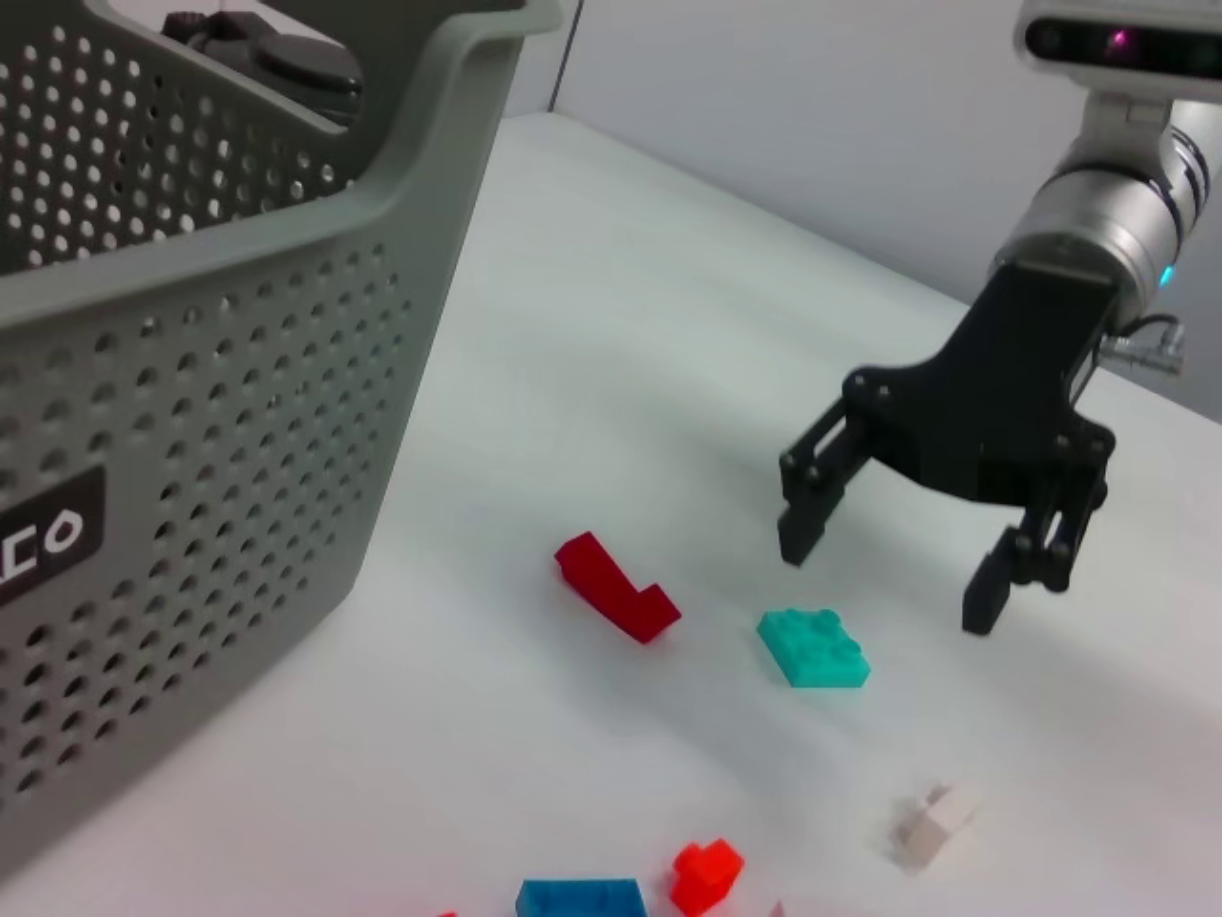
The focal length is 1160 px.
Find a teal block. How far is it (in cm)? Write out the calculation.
Position in the image: (816, 646)
Opposite edges: (768, 648), (862, 648)
Apparent span = 862 − 768 = 94 px
Actual span ≈ 3.5 cm
Depth = focal length × actual span / apparent span = 1160 × 3.5 / 94 = 43.2 cm
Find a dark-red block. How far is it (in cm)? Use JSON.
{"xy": [615, 587], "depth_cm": 42.1}
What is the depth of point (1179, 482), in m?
0.705
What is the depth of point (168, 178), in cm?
39.4
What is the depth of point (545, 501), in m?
0.474
